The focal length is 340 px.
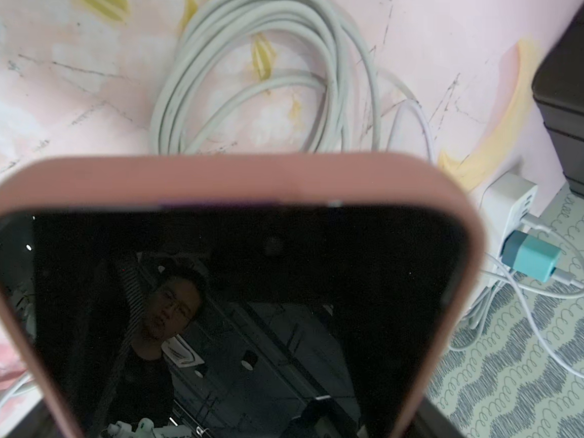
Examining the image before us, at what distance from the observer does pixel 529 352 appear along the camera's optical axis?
0.68 metres

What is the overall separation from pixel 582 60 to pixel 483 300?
1.444 ft

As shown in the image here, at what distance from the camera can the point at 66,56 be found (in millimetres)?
120

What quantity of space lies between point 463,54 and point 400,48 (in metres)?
0.08

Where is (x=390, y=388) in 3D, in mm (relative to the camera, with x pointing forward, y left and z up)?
(73, -18, -30)

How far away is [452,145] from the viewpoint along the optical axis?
34.9cm

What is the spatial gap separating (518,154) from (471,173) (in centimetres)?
9.4

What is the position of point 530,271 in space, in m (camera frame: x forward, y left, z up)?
(0.475, -0.278, -0.055)

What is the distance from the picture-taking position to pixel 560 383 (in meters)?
0.65

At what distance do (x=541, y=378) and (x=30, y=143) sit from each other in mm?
779

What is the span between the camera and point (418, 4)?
0.23m

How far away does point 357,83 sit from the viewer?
0.23 meters

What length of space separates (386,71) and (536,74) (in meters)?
0.23

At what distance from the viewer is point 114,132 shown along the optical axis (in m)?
0.15

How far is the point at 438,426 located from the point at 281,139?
0.536 feet

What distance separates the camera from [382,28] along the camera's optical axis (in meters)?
0.22

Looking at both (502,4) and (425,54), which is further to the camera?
(502,4)

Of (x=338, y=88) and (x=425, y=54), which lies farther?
(x=425, y=54)

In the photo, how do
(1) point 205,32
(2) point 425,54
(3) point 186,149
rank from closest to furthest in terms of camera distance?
1. (1) point 205,32
2. (3) point 186,149
3. (2) point 425,54

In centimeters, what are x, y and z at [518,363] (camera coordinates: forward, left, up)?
(68.1, -37.1, -22.2)

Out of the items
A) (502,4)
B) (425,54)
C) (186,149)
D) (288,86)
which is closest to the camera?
(186,149)

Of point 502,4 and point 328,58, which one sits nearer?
point 328,58

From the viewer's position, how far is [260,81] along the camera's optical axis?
18.2cm
